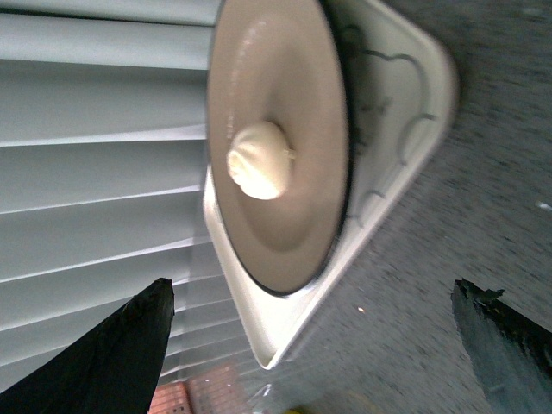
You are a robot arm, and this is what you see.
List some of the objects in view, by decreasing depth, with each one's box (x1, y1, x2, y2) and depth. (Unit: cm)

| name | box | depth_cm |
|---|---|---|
| white window blind | [0, 0, 254, 392] | 52.9 |
| white tray | [204, 0, 457, 369] | 16.9 |

